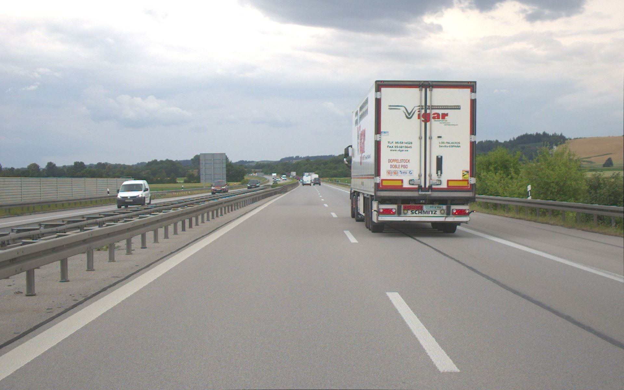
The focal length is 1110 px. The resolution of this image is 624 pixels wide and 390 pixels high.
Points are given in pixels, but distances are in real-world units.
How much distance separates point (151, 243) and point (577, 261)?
9.95 m

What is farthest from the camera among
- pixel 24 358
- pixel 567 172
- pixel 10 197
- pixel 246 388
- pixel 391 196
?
pixel 10 197

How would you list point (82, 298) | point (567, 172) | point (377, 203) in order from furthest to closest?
point (567, 172) > point (377, 203) > point (82, 298)

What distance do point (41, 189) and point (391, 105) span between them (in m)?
50.0

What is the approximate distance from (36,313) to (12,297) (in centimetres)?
191

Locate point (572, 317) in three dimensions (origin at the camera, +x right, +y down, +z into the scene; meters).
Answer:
(2.86, 1.37, 12.16)

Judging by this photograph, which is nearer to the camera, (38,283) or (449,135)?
(38,283)

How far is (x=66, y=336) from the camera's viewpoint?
10544 mm

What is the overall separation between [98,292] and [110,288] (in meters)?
0.44

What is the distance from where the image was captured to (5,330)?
11.0m

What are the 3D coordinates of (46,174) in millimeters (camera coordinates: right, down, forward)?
(-17598, -1095, 74373)

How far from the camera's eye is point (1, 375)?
847 cm

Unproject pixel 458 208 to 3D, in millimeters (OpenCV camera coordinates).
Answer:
(3699, 418, 27679)

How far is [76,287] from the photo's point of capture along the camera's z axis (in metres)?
15.2

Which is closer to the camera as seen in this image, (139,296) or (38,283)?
(139,296)

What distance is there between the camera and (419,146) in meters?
27.4

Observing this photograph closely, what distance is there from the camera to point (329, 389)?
26.5 ft

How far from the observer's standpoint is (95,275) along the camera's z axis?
670 inches

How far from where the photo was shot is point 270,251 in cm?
2271

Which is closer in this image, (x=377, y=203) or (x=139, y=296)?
(x=139, y=296)

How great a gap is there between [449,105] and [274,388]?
20.1 metres

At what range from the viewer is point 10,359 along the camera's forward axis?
30.3ft

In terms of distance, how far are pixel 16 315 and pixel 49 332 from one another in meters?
1.66
